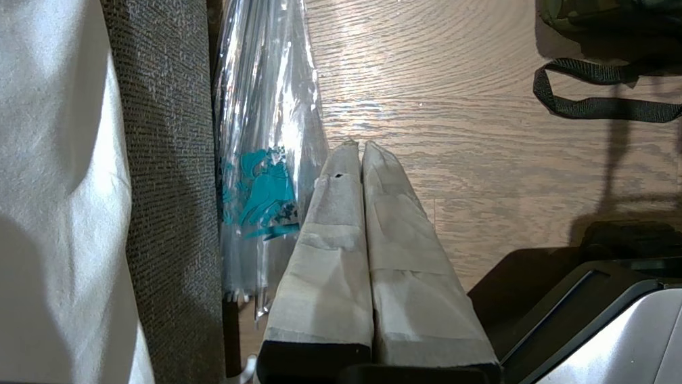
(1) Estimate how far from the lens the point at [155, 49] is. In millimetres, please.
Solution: ~297 mm
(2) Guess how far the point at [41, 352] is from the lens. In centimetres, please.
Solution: ~17.1 cm
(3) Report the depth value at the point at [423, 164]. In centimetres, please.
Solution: ~57.3 cm
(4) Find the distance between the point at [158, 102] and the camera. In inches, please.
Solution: ~11.8 in
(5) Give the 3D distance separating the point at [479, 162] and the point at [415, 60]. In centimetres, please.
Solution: ~15.3 cm
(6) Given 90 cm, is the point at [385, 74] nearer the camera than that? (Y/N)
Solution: Y
